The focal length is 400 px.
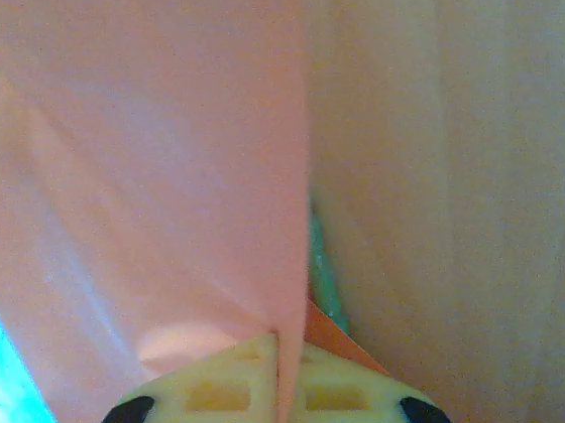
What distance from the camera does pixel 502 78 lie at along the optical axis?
5.7 cm

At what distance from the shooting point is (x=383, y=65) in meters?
0.07

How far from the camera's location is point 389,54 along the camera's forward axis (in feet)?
0.21

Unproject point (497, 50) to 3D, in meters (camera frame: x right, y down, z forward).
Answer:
(0.031, -0.023, 0.056)

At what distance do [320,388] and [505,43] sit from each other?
0.06 metres

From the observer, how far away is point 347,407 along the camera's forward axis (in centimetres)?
7.3

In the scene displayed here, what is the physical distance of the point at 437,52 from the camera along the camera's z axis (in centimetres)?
6.1

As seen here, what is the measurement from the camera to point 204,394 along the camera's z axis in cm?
7.2

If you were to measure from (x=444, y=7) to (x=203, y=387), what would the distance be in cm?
7.3

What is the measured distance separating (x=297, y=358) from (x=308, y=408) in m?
0.01

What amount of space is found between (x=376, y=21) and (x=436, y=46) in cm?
1.1

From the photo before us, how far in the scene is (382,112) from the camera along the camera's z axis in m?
0.07

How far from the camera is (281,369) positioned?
75 millimetres

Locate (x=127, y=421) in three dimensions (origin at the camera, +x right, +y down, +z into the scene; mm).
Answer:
(-23, 31, 58)

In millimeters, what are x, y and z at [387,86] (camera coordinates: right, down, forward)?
(18, -21, 67)

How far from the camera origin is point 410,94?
0.07 metres

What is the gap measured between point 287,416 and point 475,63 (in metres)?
0.06
